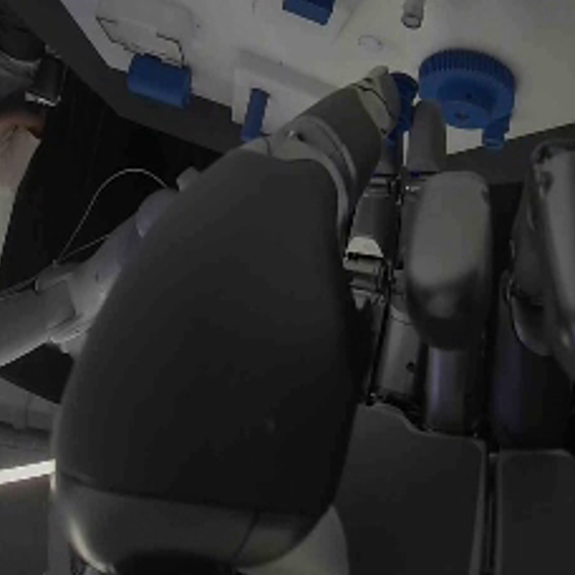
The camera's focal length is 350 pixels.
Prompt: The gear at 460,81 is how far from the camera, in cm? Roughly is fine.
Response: about 15cm

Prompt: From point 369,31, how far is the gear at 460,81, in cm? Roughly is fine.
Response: about 5cm

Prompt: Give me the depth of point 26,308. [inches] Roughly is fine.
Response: about 20in

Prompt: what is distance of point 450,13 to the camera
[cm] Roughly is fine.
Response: about 12cm

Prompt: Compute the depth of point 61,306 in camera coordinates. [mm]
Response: about 529mm

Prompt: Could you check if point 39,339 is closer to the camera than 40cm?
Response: no

